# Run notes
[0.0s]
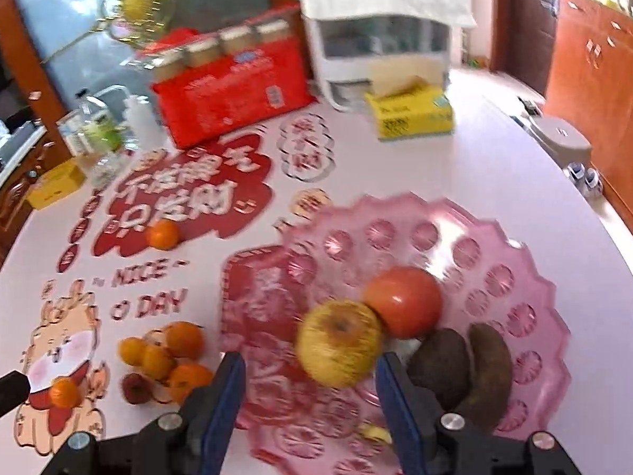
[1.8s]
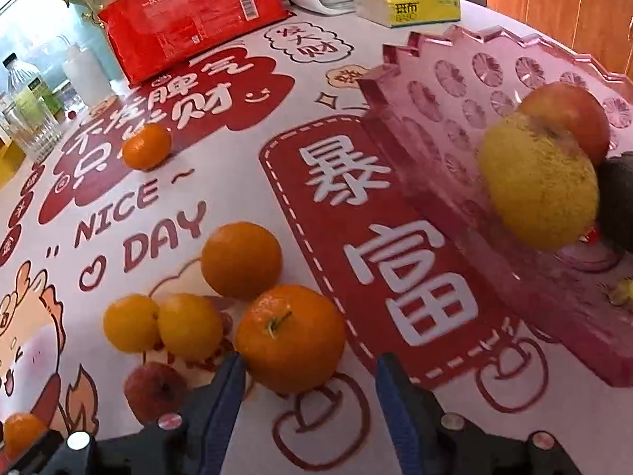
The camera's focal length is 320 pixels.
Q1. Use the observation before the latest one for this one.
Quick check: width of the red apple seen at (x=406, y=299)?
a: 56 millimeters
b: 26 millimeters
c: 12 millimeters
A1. a

